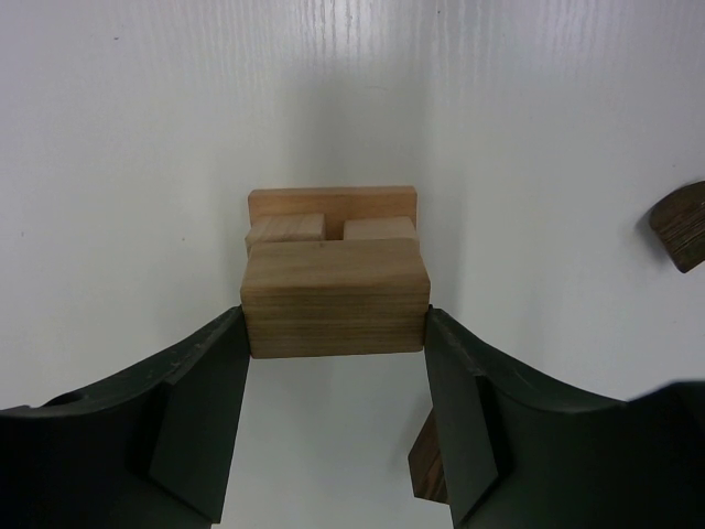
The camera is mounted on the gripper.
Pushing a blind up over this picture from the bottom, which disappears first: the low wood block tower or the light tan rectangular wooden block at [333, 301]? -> the light tan rectangular wooden block
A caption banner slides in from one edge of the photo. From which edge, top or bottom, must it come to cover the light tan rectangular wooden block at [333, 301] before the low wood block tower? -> bottom
